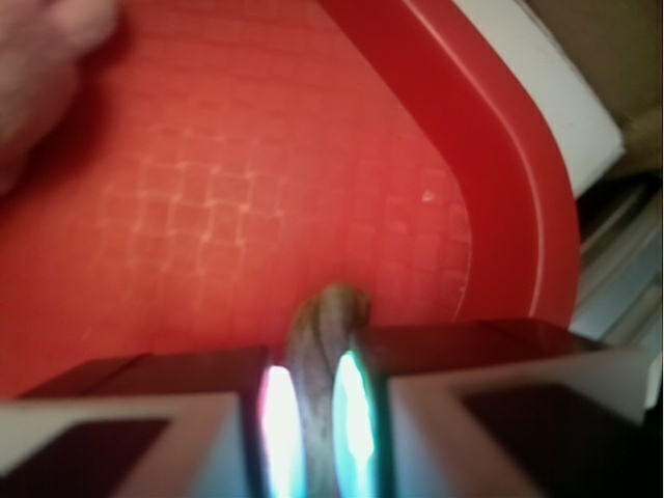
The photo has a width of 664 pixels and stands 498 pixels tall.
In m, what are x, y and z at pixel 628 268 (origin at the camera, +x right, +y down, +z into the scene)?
(0.090, 0.004, 0.091)

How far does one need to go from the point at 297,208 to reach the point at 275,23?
0.152 feet

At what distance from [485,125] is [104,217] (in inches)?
3.48

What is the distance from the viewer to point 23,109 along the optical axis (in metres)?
0.06

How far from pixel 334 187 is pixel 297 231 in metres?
0.01

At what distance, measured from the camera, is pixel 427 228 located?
85mm

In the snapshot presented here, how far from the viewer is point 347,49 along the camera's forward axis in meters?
0.08

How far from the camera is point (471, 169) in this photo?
8.1 cm

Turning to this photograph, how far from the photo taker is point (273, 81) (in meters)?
0.08

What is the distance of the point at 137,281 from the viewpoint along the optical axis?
0.257 feet

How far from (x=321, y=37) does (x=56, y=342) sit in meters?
0.10

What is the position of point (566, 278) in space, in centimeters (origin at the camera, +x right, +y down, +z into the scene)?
(5.3, 0.5, 7.0)

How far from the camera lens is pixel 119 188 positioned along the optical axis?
78mm

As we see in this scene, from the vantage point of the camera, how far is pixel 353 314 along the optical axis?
0.08 meters

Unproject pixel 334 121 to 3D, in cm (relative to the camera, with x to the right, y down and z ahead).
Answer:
(0.5, -3.2, 8.3)

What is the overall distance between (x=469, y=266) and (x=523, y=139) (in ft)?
0.10

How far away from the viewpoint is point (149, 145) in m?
0.08

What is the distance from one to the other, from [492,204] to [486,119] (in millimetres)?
19
